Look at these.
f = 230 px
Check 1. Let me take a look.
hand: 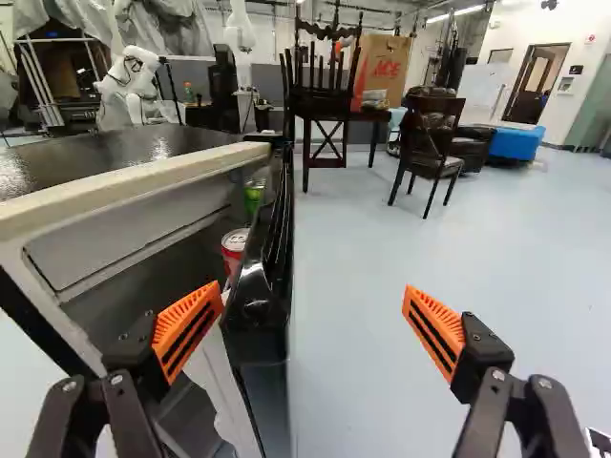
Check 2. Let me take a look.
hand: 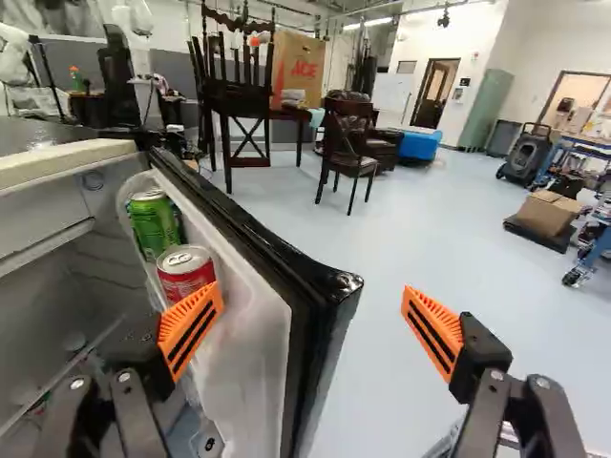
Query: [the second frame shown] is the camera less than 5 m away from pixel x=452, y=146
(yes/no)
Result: No.
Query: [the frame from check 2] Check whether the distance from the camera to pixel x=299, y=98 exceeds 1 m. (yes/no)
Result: Yes.
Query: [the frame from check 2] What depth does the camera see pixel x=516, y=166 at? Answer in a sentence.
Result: Its depth is about 3.76 m.
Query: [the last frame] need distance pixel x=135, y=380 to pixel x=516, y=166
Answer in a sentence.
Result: I get 5.18 m.
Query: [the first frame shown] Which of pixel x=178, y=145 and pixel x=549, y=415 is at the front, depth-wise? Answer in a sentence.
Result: The nearer one is pixel x=549, y=415.
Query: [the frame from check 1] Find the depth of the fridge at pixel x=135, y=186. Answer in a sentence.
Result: I'd say 0.28 m.
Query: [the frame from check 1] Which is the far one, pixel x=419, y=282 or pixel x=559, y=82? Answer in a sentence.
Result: It's pixel x=559, y=82.
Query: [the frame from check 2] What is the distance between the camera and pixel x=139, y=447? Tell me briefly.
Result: Maybe 0.07 m.
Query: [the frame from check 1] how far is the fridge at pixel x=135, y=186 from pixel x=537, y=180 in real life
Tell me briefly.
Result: Best guess: 4.36 m.
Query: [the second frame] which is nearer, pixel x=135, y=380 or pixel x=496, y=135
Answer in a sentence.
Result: Pixel x=135, y=380 is closest.
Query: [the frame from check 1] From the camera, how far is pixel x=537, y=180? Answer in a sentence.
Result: It's roughly 3.09 m from the lens.
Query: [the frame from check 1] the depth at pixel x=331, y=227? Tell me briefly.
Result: Looks like 1.76 m.
